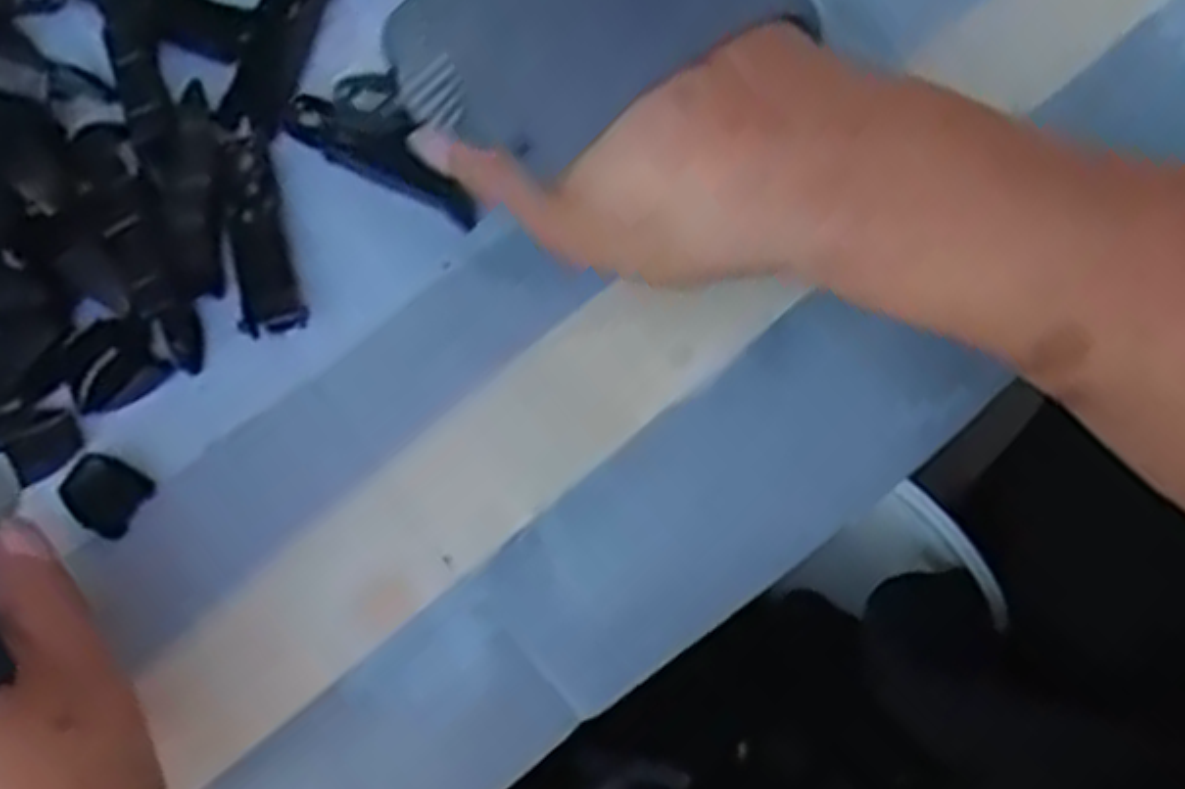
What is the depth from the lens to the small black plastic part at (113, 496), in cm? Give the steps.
Opposite edges: (70, 470), (134, 515)
Physical size across the view: about 2.1 cm
Size in pixels = sqrt((134 - 70)^2 + (515 - 470)^2) = 78 px
Focal length: about 1340 px
Depth = focal length * physical size / size in pixels = 1340 * 2.1 / 78 = 36.1 cm
